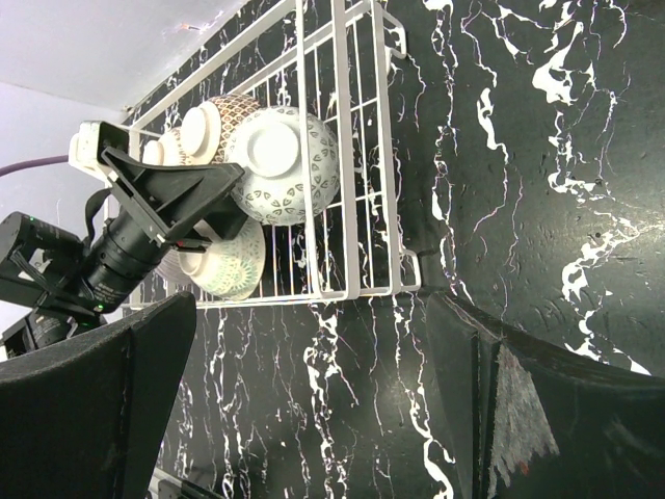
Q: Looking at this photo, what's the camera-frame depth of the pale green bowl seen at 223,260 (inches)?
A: 17 inches
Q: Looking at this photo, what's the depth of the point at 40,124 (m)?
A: 0.81 meters
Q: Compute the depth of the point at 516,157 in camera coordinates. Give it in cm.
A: 32 centimeters
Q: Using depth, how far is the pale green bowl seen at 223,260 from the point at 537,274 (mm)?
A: 297 millimeters
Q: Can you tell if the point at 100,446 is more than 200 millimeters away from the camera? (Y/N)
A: N
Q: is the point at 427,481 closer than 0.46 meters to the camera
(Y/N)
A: Y
